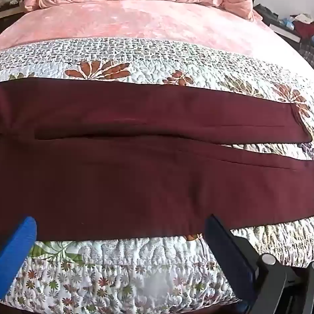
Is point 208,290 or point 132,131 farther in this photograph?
point 132,131

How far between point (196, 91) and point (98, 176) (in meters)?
0.306

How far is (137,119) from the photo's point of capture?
36.7 cm

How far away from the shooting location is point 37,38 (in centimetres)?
57.5

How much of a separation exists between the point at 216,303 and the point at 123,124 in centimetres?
33.7

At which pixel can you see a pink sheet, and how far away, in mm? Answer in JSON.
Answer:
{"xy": [126, 25], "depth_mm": 680}

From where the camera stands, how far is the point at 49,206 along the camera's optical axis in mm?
258

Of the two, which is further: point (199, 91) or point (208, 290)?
point (199, 91)

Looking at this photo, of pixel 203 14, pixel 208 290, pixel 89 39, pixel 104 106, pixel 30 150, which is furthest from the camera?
pixel 203 14

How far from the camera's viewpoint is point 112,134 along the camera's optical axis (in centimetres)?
34.6

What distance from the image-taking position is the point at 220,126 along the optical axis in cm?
40.5

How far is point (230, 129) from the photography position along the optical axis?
0.405 meters

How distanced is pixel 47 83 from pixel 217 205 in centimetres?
41.8

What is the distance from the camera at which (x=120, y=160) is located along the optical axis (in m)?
0.323

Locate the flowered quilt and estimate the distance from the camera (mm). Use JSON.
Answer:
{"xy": [119, 262], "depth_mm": 244}

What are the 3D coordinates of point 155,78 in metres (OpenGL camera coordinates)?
(0.002, 0.192, -0.477)

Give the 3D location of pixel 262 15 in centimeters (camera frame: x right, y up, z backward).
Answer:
(109.6, 134.0, -143.9)

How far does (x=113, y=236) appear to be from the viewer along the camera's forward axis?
259 mm

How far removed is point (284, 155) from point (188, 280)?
334 mm
